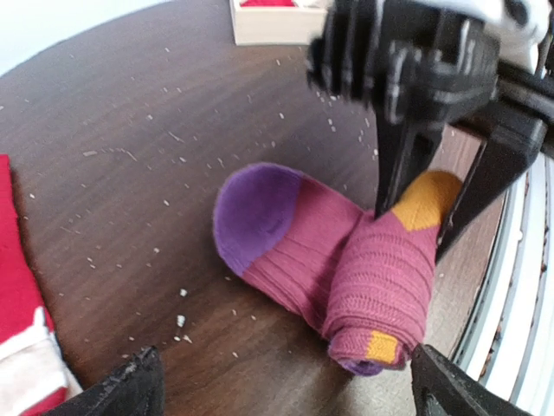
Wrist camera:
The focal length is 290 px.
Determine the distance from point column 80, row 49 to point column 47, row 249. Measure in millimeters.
390
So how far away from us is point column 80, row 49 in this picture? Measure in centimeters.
33.9
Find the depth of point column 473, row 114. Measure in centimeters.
9.5
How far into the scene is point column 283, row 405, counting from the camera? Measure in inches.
4.6
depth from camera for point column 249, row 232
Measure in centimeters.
14.1
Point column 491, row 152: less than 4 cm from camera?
no
